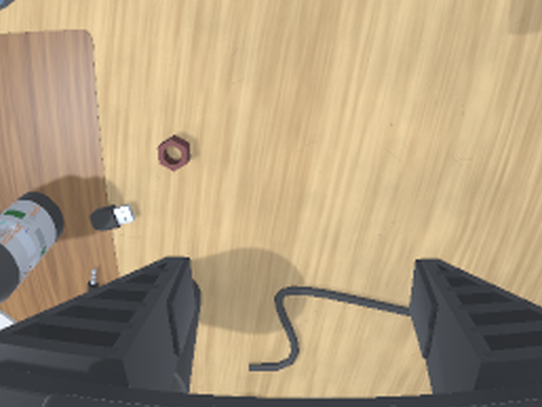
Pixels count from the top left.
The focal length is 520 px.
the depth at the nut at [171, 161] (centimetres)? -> Approx. 33.6 cm.
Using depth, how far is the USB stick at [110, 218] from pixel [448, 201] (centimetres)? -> Approx. 23.4 cm.
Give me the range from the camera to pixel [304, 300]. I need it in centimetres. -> Approx. 38.2 cm.
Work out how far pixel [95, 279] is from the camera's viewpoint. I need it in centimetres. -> Approx. 38.9 cm.
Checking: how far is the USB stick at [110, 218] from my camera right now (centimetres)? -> Approx. 35.2 cm.
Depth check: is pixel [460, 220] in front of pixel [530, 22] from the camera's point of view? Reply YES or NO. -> NO.
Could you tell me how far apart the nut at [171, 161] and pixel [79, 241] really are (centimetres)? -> Approx. 10.7 cm.
